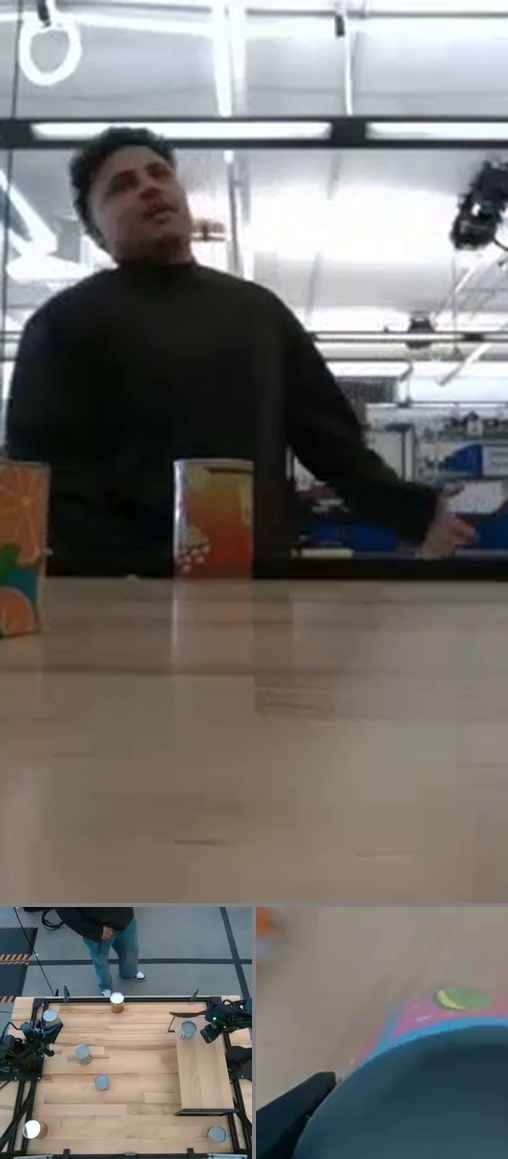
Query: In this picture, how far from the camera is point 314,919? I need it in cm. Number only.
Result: 31.5
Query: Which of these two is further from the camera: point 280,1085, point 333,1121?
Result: point 280,1085
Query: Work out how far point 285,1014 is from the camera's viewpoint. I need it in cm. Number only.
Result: 31.7
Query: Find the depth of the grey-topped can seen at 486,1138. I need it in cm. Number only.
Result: 9.2
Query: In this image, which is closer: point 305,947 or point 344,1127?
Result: point 344,1127
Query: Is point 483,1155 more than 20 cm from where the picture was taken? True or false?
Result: false
